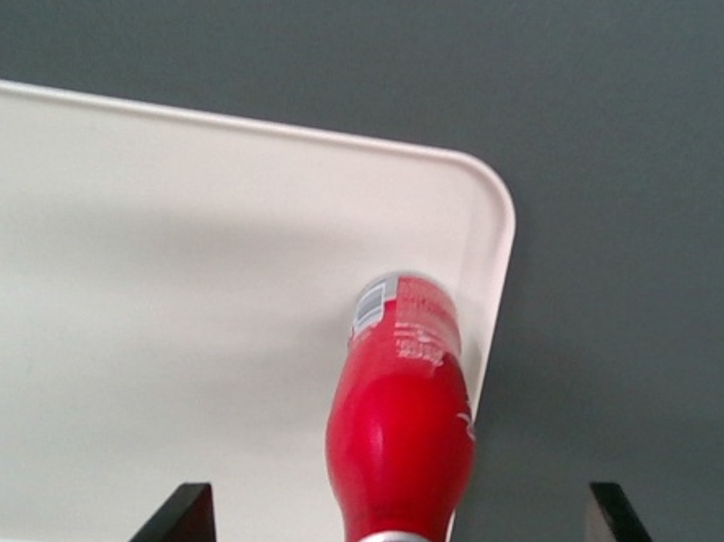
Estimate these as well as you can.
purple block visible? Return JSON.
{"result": false}
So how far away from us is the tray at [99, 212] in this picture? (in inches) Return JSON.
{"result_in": 12.0}
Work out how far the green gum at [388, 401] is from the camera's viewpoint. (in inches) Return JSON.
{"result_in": null}
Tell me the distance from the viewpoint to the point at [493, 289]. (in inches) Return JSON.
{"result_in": 12.0}
